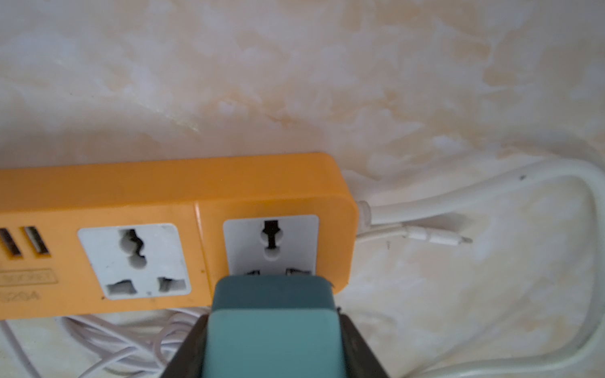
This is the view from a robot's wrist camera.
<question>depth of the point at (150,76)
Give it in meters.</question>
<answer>Approximately 0.085 meters.</answer>
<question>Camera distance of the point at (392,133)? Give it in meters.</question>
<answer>Its depth is about 0.112 meters.</answer>
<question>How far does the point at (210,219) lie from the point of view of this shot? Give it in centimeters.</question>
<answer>Roughly 8.7 centimeters.</answer>
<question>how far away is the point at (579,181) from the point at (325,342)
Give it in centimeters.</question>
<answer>That's roughly 14.3 centimeters.</answer>
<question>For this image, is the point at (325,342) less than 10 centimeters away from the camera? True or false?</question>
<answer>true</answer>
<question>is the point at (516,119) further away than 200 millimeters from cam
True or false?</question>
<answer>false</answer>
